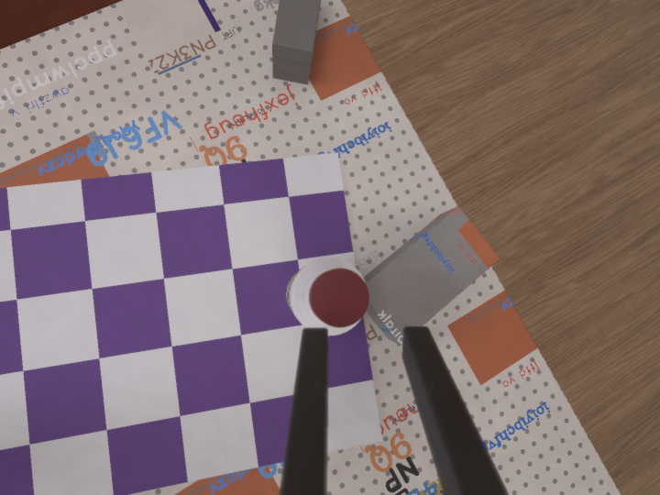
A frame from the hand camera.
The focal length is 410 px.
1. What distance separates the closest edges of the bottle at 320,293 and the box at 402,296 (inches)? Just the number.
0.2
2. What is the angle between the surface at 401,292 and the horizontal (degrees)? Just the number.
0
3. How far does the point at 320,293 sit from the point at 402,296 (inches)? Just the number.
4.8
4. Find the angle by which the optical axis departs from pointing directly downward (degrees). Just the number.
9
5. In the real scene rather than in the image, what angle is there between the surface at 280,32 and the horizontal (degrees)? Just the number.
0
